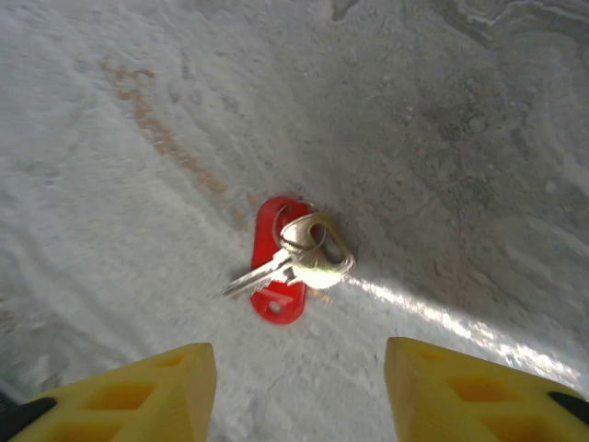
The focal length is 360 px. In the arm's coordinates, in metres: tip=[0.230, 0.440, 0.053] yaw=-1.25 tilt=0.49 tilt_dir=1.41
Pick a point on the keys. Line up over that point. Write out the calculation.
Keys: pixel (293, 262)
Where the gripper would land: (341, 304)
Gap right in the image ≈ -0.015 m
Gap up in the image ≈ 0.015 m
Image right, in the arm's axes = (cos(yaw), sin(yaw)) = (cos(-1.25), sin(-1.25)) = (0.315, -0.949)
Image up, in the arm's axes = (-sin(yaw), cos(yaw)) = (0.949, 0.315)
Move = gap right * image right + gap up * image up = -0.015 * (0.315, -0.949) + 0.015 * (0.949, 0.315) = (0.010, 0.019) m
Target = tip + move = (0.230, 0.440) + (0.010, 0.019) = (0.240, 0.459) m
Length of the move = sqrt(0.010^2 + 0.019^2) = 0.021 m
Lined up before moving (within 0.02 m)? 0.021 >= 0.02, so no
